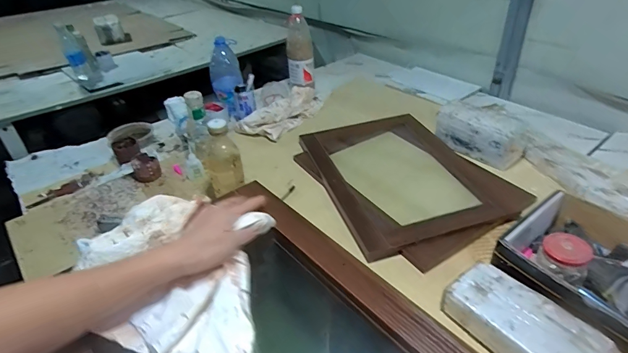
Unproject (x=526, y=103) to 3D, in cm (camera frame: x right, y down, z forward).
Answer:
(69.6, -23.8, 125.5)

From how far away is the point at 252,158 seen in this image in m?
1.095

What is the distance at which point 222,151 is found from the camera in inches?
31.56

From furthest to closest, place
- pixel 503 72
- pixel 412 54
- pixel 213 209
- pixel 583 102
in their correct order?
1. pixel 412 54
2. pixel 503 72
3. pixel 583 102
4. pixel 213 209

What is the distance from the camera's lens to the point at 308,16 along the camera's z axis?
177.0 centimetres

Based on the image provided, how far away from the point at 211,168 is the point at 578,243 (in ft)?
2.267

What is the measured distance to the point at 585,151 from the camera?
1043 mm

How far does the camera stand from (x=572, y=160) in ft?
3.005

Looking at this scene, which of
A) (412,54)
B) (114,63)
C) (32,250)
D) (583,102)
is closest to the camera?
(32,250)

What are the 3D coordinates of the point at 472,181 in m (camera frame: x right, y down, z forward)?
(0.420, 0.014, 1.015)

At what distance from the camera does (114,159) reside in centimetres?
106.1

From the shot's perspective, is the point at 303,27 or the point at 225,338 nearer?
the point at 225,338

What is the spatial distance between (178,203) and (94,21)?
1.760 metres

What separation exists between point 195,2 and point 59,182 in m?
1.727

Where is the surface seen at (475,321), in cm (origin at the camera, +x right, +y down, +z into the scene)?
(24.4, 22.0, 58.0)

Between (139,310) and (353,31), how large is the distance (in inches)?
66.57

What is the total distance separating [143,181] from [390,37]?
1.359 meters

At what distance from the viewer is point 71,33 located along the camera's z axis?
1569mm

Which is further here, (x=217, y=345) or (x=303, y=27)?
(x=303, y=27)

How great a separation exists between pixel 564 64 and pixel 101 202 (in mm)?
1336

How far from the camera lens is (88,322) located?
408mm

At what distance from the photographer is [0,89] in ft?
5.290

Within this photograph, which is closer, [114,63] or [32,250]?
[32,250]
